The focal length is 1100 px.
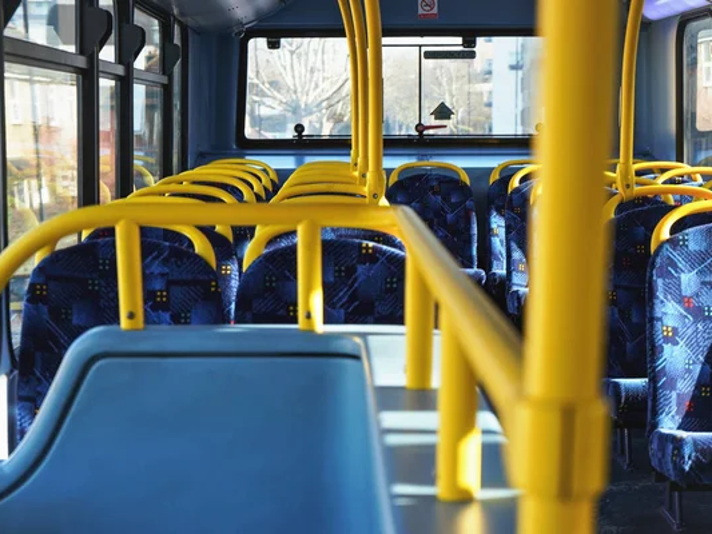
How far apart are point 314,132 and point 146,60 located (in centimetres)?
238

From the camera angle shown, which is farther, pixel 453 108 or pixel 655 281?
pixel 453 108

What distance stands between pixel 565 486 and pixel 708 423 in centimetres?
230

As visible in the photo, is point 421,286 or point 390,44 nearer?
point 421,286

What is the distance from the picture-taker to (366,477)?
1673mm

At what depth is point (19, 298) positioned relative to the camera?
3.66m

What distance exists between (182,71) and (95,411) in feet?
19.8

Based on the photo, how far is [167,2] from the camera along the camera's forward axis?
616 cm

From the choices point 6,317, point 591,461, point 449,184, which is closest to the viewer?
point 591,461

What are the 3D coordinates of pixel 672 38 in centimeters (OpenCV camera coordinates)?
(235, -170, 817)

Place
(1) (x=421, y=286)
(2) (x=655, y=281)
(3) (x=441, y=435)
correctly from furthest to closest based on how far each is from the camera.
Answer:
1. (2) (x=655, y=281)
2. (1) (x=421, y=286)
3. (3) (x=441, y=435)

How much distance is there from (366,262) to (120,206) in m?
0.83

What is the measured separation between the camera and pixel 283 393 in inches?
75.2

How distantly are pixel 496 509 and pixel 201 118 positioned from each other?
7.32 m

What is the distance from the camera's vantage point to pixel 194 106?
7.98 meters

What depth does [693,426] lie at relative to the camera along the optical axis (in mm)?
2769

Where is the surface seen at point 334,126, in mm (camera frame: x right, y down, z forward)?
(-168, -1106, 8600)

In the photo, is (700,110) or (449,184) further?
(700,110)

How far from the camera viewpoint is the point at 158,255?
2523 millimetres

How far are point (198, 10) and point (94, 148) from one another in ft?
6.47

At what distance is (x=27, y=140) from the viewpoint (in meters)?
3.89

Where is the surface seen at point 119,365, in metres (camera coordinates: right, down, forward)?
(-0.41, 0.17, 1.88)

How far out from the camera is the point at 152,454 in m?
1.89
